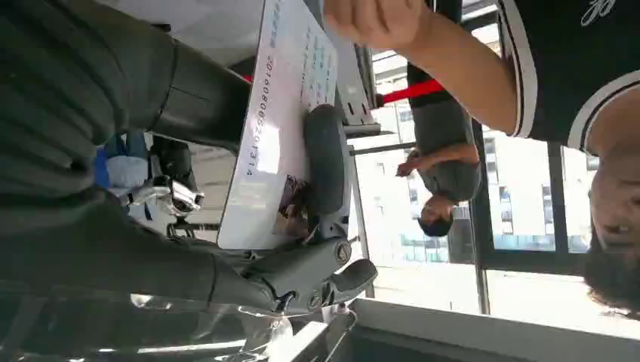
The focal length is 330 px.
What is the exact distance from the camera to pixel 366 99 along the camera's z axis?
127.6 cm

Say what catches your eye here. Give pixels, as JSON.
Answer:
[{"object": "card", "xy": [283, 128]}]
